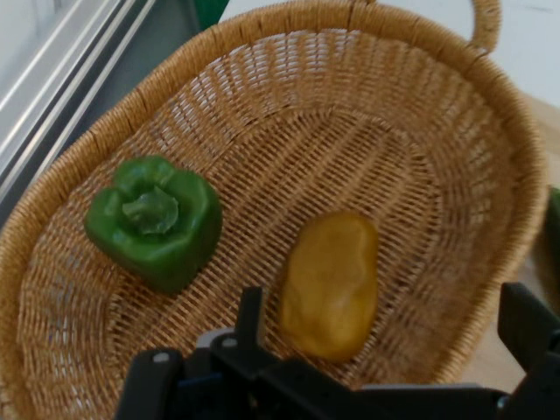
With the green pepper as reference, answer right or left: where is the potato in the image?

right

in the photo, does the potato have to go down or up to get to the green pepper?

up

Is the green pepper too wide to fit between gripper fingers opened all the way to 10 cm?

no

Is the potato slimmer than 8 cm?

yes

